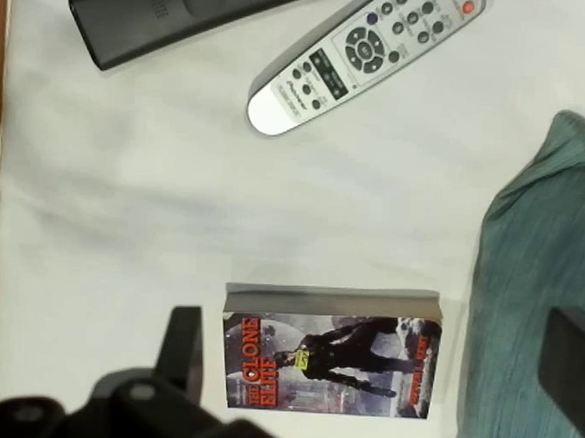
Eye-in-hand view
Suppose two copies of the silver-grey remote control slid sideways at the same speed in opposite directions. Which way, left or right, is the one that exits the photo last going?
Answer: left
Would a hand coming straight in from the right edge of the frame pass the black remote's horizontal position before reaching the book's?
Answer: no
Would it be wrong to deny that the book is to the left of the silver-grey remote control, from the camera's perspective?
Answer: yes
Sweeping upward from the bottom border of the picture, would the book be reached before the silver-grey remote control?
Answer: yes
